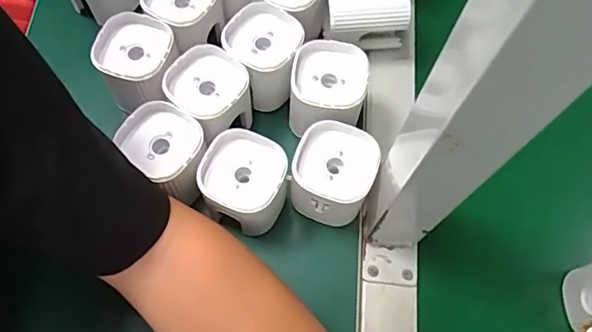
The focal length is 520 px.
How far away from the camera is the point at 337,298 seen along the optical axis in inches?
14.95

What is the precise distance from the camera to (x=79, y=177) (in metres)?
0.279

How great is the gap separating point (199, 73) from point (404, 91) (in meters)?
0.171

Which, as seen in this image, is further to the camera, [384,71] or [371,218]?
[384,71]

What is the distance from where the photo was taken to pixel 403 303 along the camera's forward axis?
14.85 inches

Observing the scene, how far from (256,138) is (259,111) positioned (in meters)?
0.077

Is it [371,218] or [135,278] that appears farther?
[371,218]

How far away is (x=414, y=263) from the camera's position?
15.20 inches

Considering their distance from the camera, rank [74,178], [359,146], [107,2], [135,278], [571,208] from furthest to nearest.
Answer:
[571,208], [107,2], [359,146], [135,278], [74,178]

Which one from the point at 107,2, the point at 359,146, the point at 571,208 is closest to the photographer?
the point at 359,146

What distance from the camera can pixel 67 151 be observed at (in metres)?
0.273

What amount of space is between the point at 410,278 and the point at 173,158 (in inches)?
7.50

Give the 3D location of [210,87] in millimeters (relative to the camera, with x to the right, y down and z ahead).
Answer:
(-62, -57, 379)

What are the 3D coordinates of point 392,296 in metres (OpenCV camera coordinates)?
(0.070, 0.094, 0.378)

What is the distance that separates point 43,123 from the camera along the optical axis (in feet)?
0.865

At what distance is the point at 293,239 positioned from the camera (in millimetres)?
395

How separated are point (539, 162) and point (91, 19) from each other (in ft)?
1.406

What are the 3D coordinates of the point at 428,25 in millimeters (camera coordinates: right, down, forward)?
(122, -130, 490)

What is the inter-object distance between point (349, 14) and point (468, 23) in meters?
0.090

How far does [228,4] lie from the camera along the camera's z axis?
415mm

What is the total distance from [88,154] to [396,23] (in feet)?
0.846

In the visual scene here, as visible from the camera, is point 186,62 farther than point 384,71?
No

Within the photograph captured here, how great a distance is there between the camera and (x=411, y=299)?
378 mm
